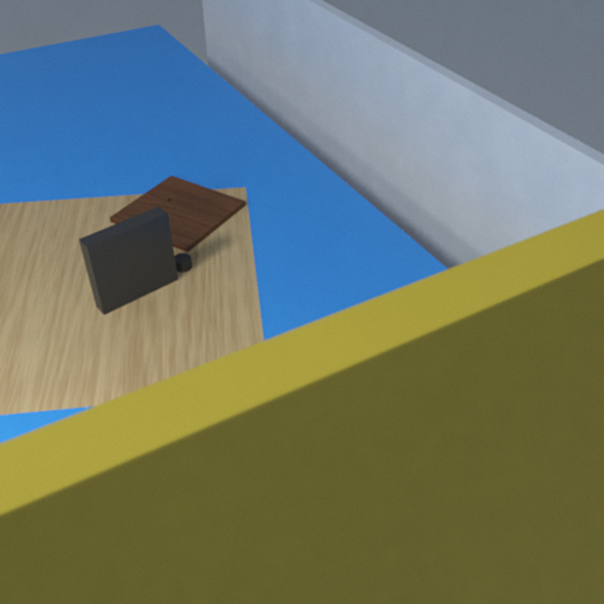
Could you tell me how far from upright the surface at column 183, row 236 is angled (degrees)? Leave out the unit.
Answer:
90
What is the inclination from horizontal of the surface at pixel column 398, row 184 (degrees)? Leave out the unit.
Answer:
90
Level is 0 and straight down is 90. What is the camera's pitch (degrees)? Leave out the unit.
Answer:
41
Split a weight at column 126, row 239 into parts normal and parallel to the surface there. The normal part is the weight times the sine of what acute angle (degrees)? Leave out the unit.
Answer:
0
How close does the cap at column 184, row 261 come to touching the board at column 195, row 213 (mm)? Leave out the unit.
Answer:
22
